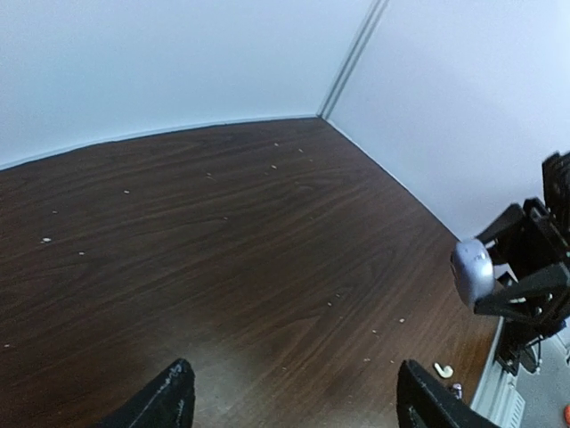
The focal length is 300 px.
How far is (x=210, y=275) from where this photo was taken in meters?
0.36

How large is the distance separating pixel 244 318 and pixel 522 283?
286mm

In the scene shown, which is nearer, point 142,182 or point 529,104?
point 142,182

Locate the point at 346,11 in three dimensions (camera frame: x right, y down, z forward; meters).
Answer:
(0.138, -0.538, 0.625)

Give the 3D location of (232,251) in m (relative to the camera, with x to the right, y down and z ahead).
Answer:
(-0.080, 0.037, 0.397)

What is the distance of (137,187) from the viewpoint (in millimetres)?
407

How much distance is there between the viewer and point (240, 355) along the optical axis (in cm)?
30.1

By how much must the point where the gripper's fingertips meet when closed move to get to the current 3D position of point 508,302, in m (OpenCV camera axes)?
(0.163, 0.008, 0.090)

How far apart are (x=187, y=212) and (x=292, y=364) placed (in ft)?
0.82

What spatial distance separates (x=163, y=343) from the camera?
277 mm

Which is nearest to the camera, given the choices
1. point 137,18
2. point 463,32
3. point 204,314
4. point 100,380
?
point 100,380

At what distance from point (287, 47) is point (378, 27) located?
0.30 m

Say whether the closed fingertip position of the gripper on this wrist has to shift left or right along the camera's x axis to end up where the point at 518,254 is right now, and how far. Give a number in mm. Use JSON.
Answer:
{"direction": "right", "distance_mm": 215}

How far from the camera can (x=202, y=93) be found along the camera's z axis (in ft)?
1.80

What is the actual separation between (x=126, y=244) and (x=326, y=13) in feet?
2.14

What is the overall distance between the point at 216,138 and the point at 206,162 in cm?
9.0

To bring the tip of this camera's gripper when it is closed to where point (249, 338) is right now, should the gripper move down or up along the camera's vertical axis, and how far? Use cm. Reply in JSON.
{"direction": "down", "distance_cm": 7.7}

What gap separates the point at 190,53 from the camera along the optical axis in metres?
0.46

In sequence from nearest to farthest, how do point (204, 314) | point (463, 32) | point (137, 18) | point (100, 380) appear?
point (100, 380) < point (204, 314) < point (137, 18) < point (463, 32)

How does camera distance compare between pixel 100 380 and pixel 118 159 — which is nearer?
pixel 100 380

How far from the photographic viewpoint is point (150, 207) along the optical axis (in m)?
0.39

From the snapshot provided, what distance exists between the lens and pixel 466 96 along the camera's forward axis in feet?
1.99

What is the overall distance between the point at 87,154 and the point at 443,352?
0.66 m

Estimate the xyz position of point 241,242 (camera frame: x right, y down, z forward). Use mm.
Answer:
(-71, 27, 413)

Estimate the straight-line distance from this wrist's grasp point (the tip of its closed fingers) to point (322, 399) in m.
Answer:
0.25

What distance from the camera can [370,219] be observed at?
570 millimetres

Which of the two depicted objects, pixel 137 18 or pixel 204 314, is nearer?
pixel 204 314
